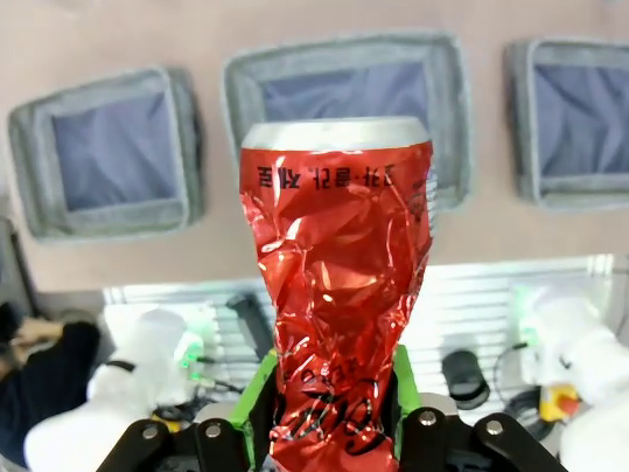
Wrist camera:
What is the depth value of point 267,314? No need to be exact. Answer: 82 centimeters.
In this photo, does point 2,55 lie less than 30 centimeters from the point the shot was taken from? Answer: Nope.
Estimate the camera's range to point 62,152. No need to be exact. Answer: 59 centimeters.
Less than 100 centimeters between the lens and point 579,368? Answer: Yep.
